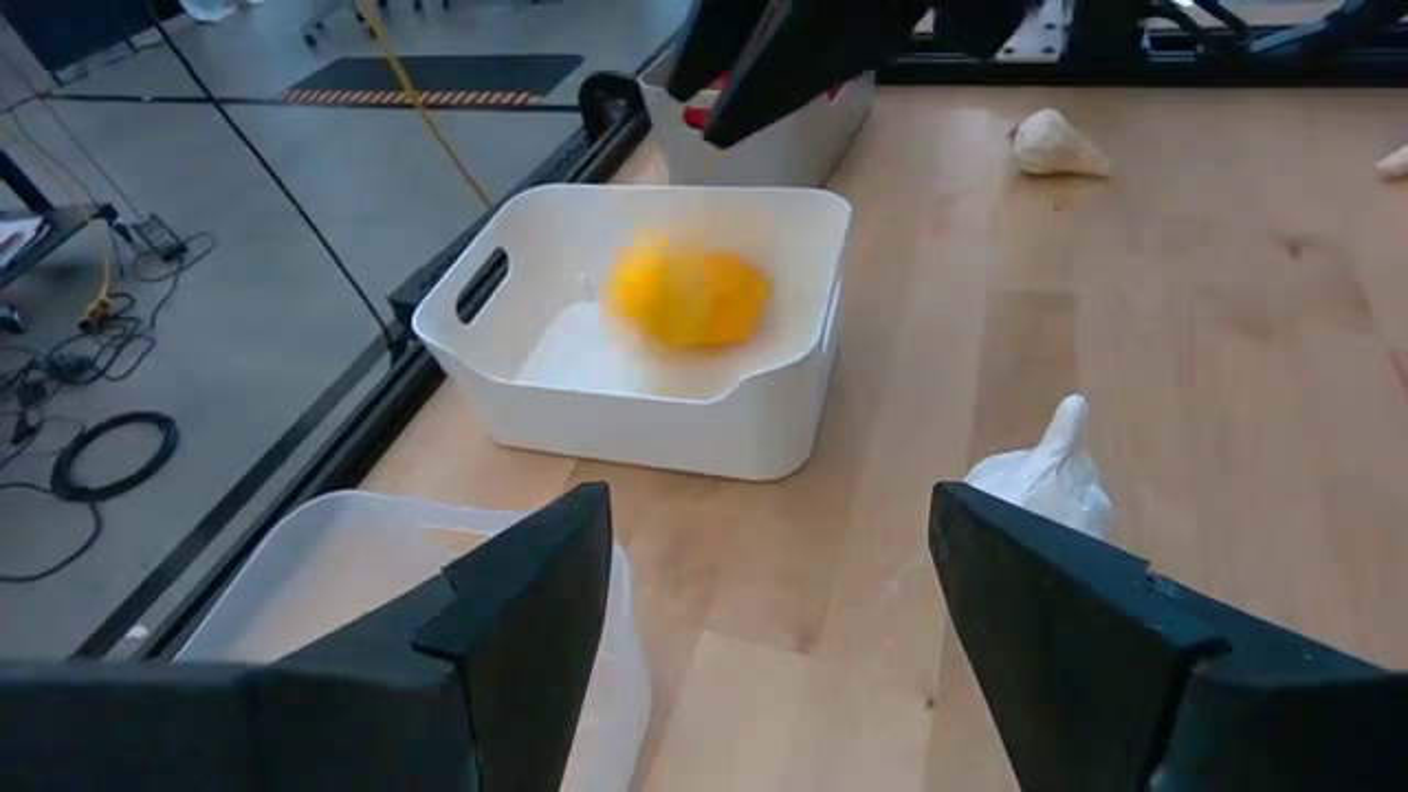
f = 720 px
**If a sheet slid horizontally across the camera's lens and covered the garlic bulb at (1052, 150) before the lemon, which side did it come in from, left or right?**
right

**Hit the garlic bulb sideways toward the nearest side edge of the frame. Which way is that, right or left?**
right

